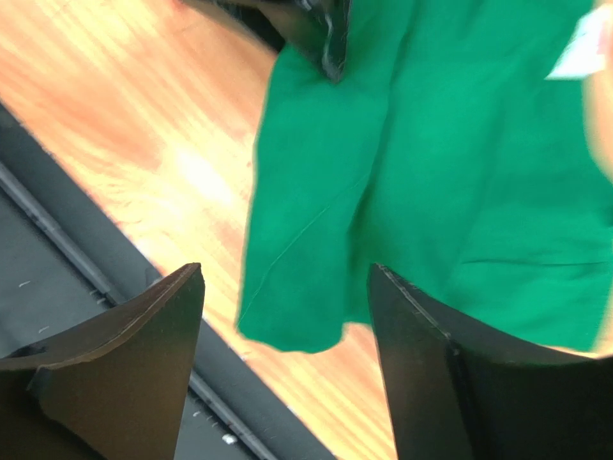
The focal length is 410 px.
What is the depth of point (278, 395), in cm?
24.4
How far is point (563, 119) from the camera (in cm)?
22.5
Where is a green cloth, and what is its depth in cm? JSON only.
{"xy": [429, 176], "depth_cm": 22.9}
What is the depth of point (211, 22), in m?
0.229
